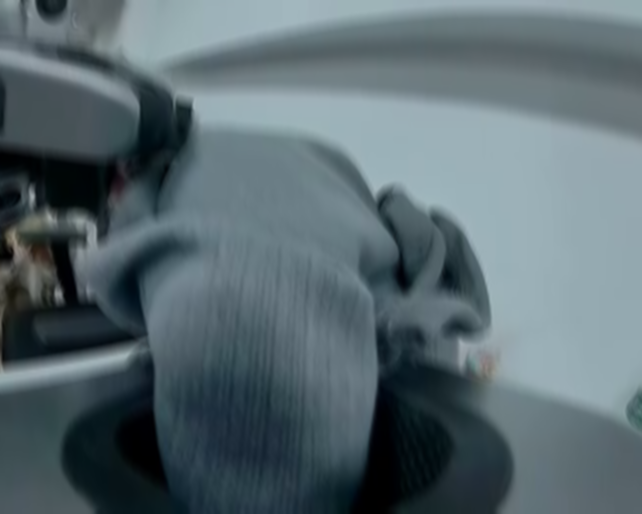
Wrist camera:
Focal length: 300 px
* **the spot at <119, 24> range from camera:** 169.1 centimeters
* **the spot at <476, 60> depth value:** 58.6 centimeters
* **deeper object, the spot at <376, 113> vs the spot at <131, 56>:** the spot at <131, 56>
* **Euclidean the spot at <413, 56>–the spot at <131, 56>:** 216.2 centimeters
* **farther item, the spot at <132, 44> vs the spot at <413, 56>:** the spot at <132, 44>
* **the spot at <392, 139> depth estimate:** 76.8 centimeters
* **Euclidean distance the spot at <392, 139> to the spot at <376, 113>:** 9.6 centimeters
